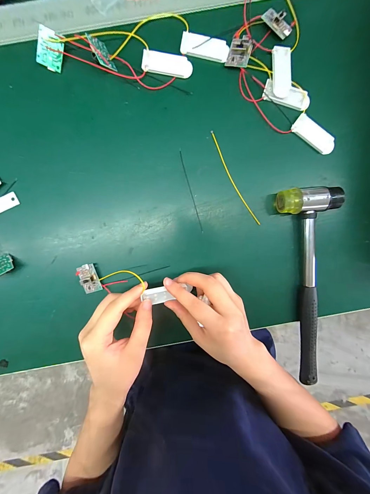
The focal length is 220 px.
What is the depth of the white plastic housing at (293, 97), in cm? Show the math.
Opposite edges: (264, 88), (309, 103)
True size: about 5.7 cm
Apparent size = sqrt((309 - 264)^2 + (103 - 88)^2) = 47 px
Distance = focal length * true size / apparent size = 220 * 5.7 / 47 = 26.7 cm
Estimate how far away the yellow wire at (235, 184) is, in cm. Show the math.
Opposite edges: (210, 132), (258, 225)
True size: about 13.1 cm
Apparent size = sqrt((258 - 210)^2 + (225 - 132)^2) = 105 px
Distance = focal length * true size / apparent size = 220 * 13.1 / 105 = 27.4 cm
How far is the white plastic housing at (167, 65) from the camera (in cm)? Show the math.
Opposite edges: (142, 60), (193, 69)
True size: about 6.1 cm
Apparent size = sqrt((193 - 142)^2 + (69 - 60)^2) = 52 px
Distance = focal length * true size / apparent size = 220 * 6.1 / 52 = 25.8 cm
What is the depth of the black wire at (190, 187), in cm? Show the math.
Opposite edges: (179, 150), (202, 232)
True size: about 10.7 cm
Apparent size = sqrt((202 - 179)^2 + (232 - 150)^2) = 85 px
Distance = focal length * true size / apparent size = 220 * 10.7 / 85 = 27.7 cm
